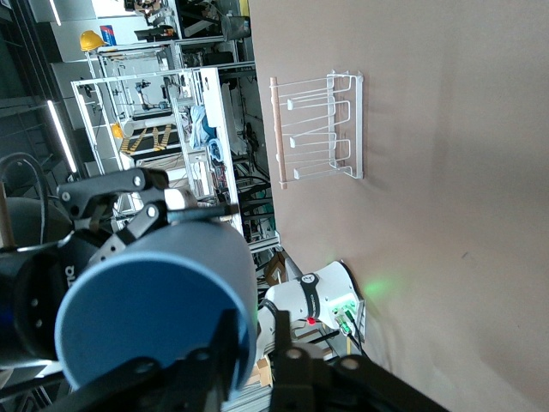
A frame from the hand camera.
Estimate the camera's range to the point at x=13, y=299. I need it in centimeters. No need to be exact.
I'd say 19 cm.
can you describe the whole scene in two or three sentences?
the view is turned sideways, with a black gripper and a blue cup in the foreground over a beige-looking table. a white wire rack with a wooden-looking bar sits on the table, and a white robot arm with glowing green lights is close by. behind it is a cluttered workspace with metal frames, cables and a yellow hard hat.
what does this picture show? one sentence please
a robot gripper's view of a blue cup up close, with a white wire rack on a plain tabletop and another robot arm nearby.
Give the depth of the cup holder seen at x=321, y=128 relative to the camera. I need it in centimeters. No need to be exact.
It's about 88 cm away.
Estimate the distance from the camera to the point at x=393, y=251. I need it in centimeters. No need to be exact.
Roughly 73 cm from the viewpoint.
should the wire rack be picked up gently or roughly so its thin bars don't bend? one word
gently
